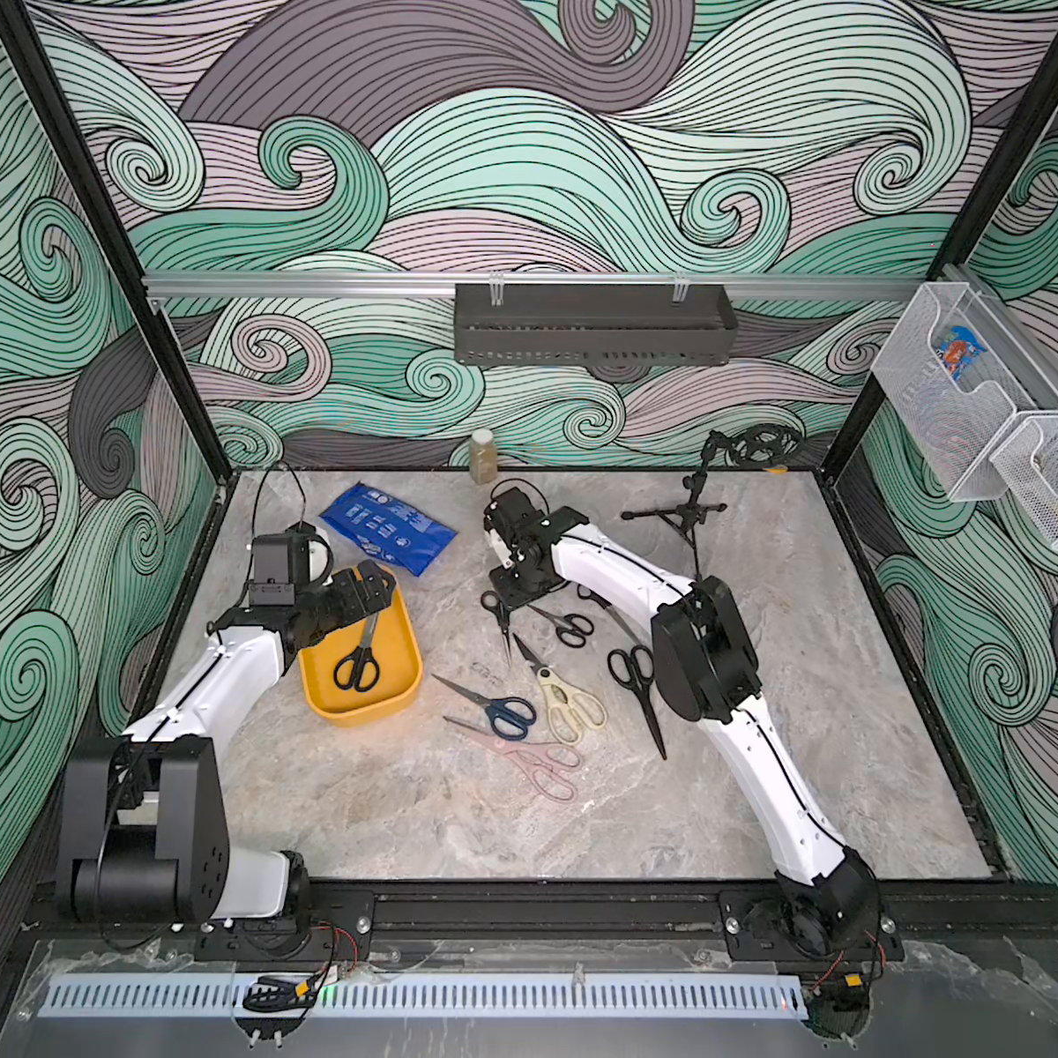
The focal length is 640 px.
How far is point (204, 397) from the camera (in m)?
1.164
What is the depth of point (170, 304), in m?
1.017
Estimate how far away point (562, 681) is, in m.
0.951
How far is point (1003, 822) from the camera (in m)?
0.856
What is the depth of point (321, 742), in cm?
89.5
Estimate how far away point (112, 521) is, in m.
0.934
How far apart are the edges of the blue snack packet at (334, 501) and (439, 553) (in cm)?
22.2
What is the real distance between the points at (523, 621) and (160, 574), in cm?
60.8
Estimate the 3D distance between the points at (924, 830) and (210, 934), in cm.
88.5
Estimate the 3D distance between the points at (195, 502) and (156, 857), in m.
0.874
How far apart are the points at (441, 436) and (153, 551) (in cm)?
52.6
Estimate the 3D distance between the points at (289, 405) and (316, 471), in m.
0.152
